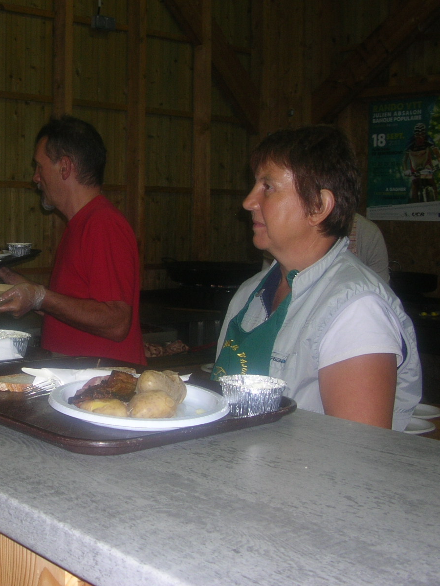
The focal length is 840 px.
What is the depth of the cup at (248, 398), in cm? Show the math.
Edge pixels: (221, 386), (286, 386)
Physical size ≈ 8.2 cm
Size in the image = 286 - 221 = 65 px
Distance = focal length · physical size / size in the image = 840 · 8.2 / 65 = 106.0 cm
